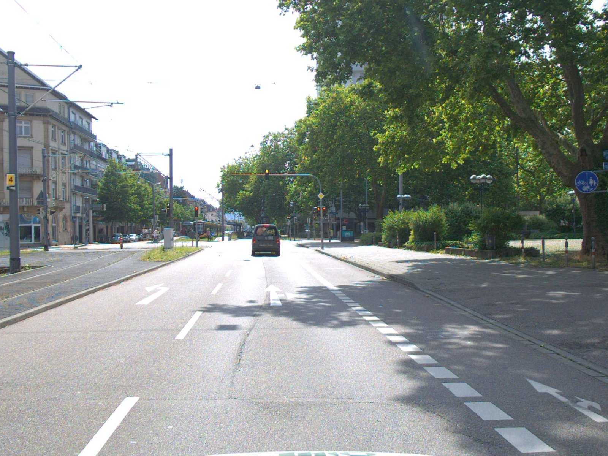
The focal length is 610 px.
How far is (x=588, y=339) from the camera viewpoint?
8.25 m

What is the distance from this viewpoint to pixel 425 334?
29.3 ft

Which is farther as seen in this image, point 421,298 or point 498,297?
point 421,298

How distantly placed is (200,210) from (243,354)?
136ft

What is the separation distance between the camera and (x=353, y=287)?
17.0 meters

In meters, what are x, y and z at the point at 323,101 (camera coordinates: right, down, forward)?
(2.12, -13.45, 68.47)

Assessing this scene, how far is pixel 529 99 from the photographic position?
2848cm

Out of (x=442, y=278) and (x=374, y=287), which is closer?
(x=374, y=287)

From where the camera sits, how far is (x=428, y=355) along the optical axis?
24.4ft

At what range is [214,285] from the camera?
55.3 feet

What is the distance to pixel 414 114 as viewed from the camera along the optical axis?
2412 cm

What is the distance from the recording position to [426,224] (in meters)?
35.6

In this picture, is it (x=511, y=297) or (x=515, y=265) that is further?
(x=515, y=265)

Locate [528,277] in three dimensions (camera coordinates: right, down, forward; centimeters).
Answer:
(614, 131, 1692)

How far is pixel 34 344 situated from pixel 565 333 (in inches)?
284

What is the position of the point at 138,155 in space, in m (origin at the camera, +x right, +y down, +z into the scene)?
(-12.83, -5.36, 47.48)

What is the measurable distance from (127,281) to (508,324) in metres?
11.6

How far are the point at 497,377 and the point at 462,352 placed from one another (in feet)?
4.32

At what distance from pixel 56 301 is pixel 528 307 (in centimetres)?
903

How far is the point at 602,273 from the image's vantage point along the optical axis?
669 inches

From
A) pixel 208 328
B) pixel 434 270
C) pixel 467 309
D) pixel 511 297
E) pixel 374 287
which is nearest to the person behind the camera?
pixel 208 328

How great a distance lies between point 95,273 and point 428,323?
543 inches

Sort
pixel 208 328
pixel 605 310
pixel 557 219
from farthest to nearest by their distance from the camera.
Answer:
pixel 557 219 > pixel 605 310 > pixel 208 328
